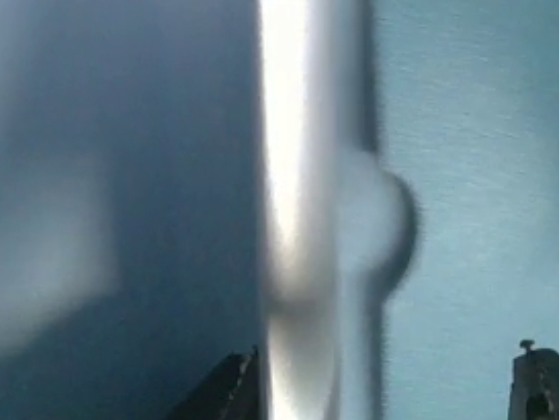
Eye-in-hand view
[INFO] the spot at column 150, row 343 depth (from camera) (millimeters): 95
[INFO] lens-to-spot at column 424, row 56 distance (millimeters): 108
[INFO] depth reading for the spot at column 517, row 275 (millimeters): 133
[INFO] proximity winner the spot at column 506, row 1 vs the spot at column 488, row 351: spot at column 506, row 1
